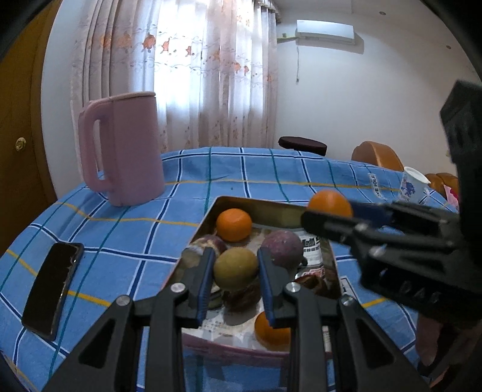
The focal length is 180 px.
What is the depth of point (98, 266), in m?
0.180
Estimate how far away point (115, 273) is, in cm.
17.7
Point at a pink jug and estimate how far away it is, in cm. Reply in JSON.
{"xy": [133, 180], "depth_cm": 30.2}
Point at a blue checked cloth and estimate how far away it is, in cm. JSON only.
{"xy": [134, 247], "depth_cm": 21.9}
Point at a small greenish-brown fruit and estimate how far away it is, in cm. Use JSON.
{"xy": [235, 270], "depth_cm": 10.0}
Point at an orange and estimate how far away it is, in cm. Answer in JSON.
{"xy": [233, 222], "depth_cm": 23.1}
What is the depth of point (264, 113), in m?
2.037
